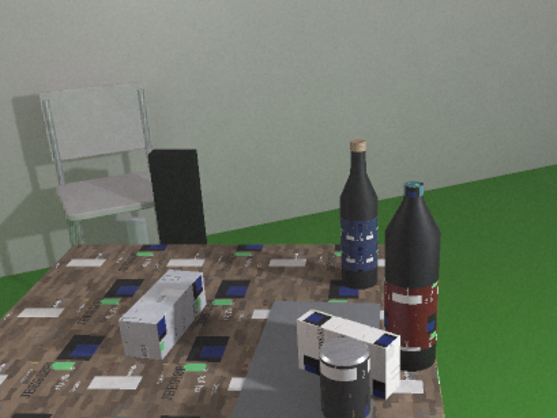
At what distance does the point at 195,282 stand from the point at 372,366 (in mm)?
426

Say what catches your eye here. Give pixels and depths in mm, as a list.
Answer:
- bottle (358,223): 1342 mm
- box (162,315): 1193 mm
- can (345,380): 955 mm

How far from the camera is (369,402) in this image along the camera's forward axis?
1.000m

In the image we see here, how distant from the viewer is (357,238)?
4.441ft

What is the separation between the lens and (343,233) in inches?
53.89

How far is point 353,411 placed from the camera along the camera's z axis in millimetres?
976

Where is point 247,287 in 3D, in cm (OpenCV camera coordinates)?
(-6.5, 16.6, 143.0)

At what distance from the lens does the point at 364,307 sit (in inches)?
51.86

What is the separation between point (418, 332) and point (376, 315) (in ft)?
0.680

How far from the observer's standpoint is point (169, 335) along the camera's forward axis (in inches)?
47.86

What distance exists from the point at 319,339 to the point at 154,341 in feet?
0.964

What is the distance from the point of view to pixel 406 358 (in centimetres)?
110.0

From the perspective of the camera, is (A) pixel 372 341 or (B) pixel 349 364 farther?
(A) pixel 372 341

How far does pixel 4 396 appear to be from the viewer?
112.1 centimetres

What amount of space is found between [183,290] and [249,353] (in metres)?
0.181

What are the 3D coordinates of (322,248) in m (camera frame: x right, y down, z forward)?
(0.102, 0.093, 1.597)
